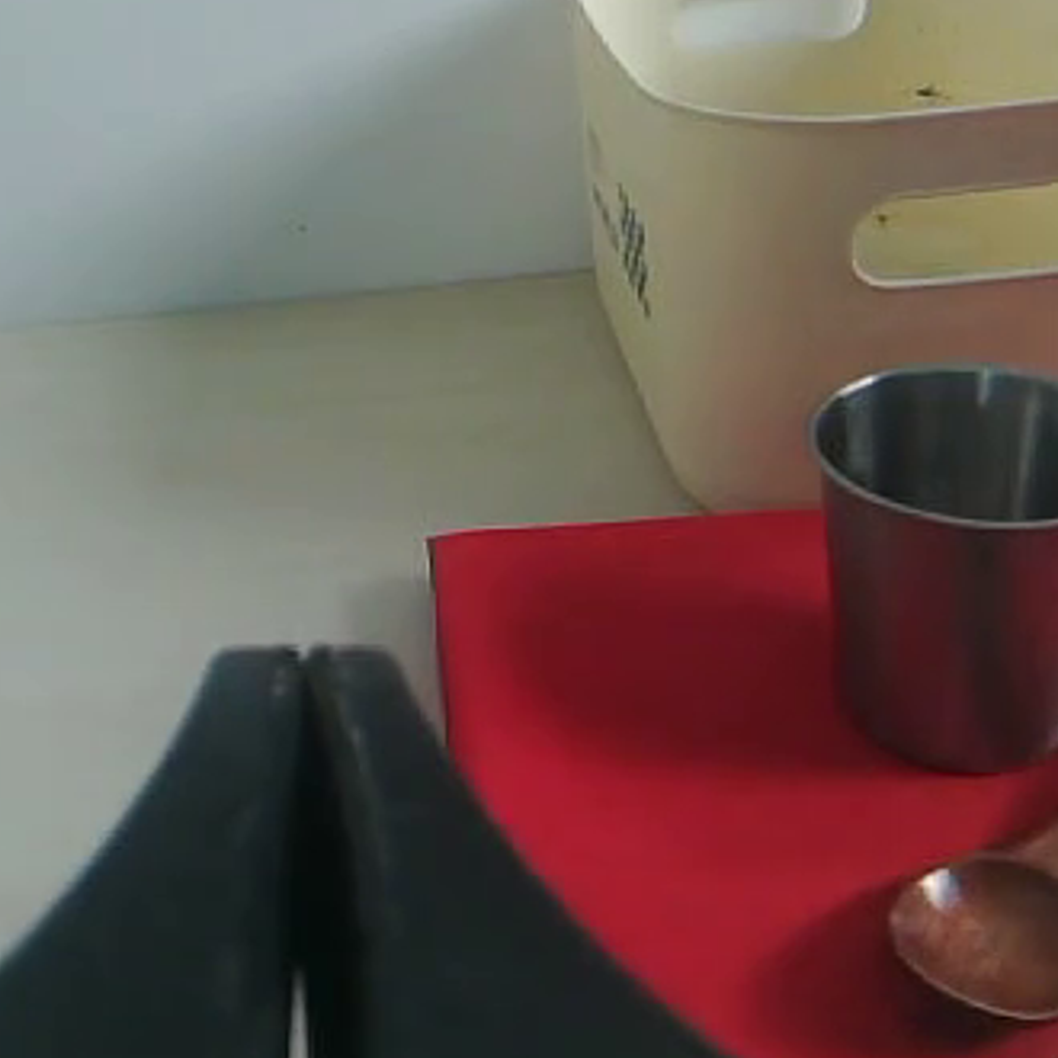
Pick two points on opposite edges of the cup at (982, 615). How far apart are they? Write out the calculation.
Actual size ≈ 9.7 cm
Endpoints: (982, 367), (982, 771)
Size in the image = 771 - 367 = 404 px
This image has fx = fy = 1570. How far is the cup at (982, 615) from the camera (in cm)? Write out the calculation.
Depth = focal length * actual size / size in the image = 1570 * 9.7 / 404 = 37.7 cm
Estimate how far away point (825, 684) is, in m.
0.410
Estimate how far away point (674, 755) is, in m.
0.394
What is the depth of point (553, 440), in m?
0.559
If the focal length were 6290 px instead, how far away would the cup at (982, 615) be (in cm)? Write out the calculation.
Depth = focal length * actual size / size in the image = 6290 * 9.7 / 404 = 151.0 cm
